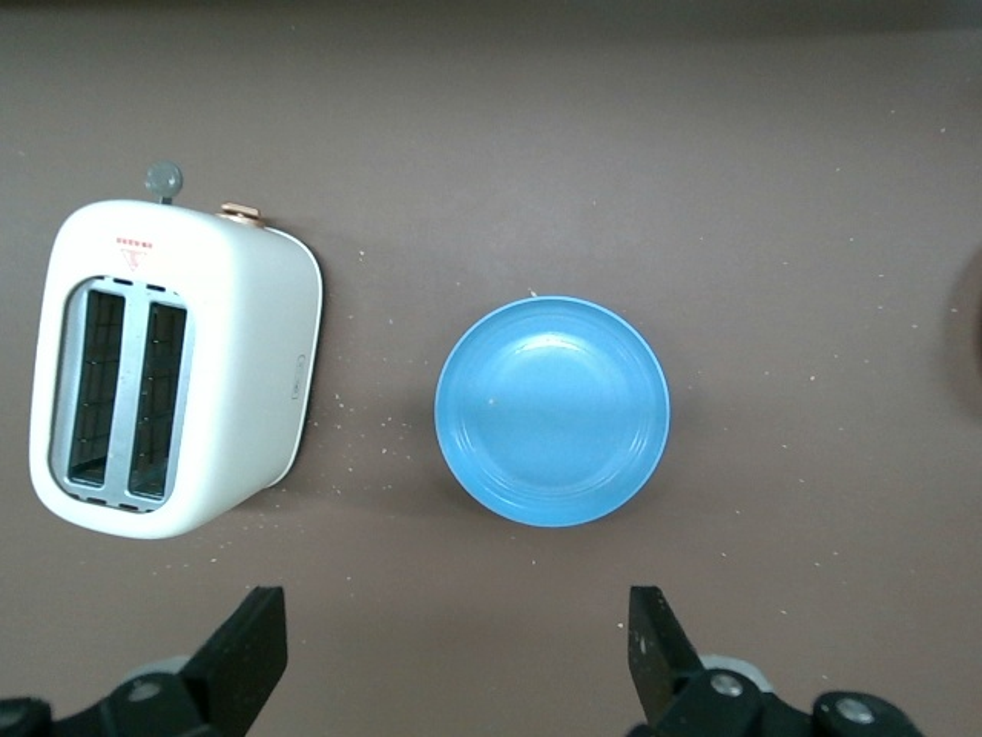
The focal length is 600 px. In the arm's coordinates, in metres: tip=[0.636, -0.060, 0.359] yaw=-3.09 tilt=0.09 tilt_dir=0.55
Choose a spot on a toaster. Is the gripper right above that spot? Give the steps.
Toaster: pixel (181, 313)
Spot straight below the gripper: (517, 393)
Offset right in the picture ≈ -0.216 m
Offset up in the picture ≈ 0.075 m
Picture right, in the arm's axes = (cos(yaw), sin(yaw)) = (cos(-3.09), sin(-3.09)) = (-0.999, -0.052)
Picture up, in the arm's axes = (-sin(yaw), cos(yaw)) = (0.052, -0.999)
Move = offset right × picture right + offset up × picture up = -0.216 × (-0.999, -0.052) + 0.075 × (0.052, -0.999) = (0.220, -0.064) m
Target = tip + move = (0.636, -0.060) + (0.220, -0.064) = (0.856, -0.124) m
Length of the move = √(0.220² + (-0.064)²) = 0.229 m
Lined up (within 0.02 m)? 0.229 ≥ 0.02, so no
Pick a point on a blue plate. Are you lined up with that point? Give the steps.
Blue plate: pixel (550, 390)
Spot straight below the gripper: (517, 393)
Offset right in the picture ≈ 0.028 m
Offset up in the picture ≈ 0.002 m
Picture right, in the arm's axes = (cos(yaw), sin(yaw)) = (cos(-3.09), sin(-3.09)) = (-0.999, -0.052)
Picture up, in the arm's axes = (-sin(yaw), cos(yaw)) = (0.052, -0.999)
Move = offset right × picture right + offset up × picture up = 0.028 × (-0.999, -0.052) + 0.002 × (0.052, -0.999) = (-0.028, -0.003) m
Target = tip + move = (0.636, -0.060) + (-0.028, -0.003) = (0.608, -0.063) m
Length of the move = √((-0.028)² + (-0.003)²) = 0.028 m
Lined up (within 0.02 m)? 0.028 ≥ 0.02, so no
